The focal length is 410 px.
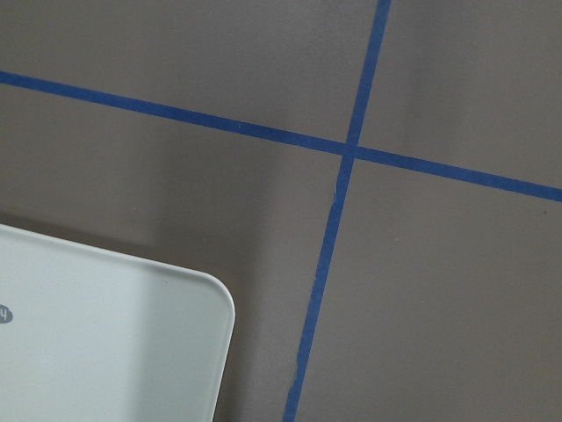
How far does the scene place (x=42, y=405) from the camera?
1.158 ft

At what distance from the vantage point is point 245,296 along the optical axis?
34.3 cm

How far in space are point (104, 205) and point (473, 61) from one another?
325 millimetres

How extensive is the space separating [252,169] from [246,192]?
0.020 metres

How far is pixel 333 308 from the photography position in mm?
340

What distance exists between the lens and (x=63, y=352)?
349 mm

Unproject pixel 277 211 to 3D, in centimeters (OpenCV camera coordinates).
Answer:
(-0.3, 0.2, 33.8)

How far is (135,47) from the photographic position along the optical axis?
0.335m

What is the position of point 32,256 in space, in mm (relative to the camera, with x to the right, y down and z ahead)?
(-212, 40, 345)

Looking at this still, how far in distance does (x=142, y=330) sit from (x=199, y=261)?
77 mm

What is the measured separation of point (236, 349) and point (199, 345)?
0.031m

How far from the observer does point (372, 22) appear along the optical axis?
326mm

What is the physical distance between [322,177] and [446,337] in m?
0.169

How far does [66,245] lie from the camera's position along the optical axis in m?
0.343

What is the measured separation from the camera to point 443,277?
1.098 feet

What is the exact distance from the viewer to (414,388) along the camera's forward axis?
341 millimetres

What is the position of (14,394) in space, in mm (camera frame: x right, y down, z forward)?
(-234, 162, 353)

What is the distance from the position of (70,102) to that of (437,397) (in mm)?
396
